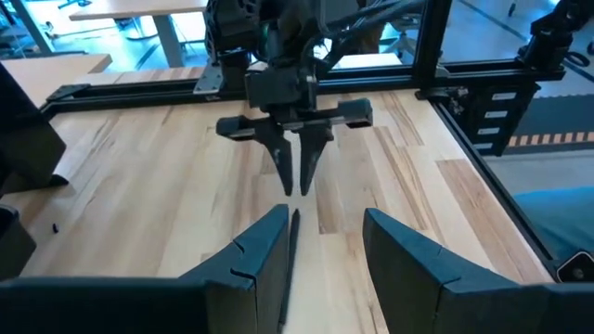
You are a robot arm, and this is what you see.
Determine whether the spot at pixel (400, 129) is located at a distance greater than 250 millimetres from the camera. True or false? true
Roughly how far is the spot at pixel (400, 129) from the spot at pixel (189, 95) in the actual scene? Reply in plain English. Going straight from the spot at pixel (400, 129) to the spot at pixel (189, 95) covers 400 millimetres.
Could you tell me how far apart the spot at pixel (419, 100) and the spot at pixel (321, 250) really are? Reply in plain English. The spot at pixel (419, 100) and the spot at pixel (321, 250) sit about 368 millimetres from each other.
Determine whether the spot at pixel (321, 250) is located at a distance greater than 190 millimetres from the camera. True or false? true
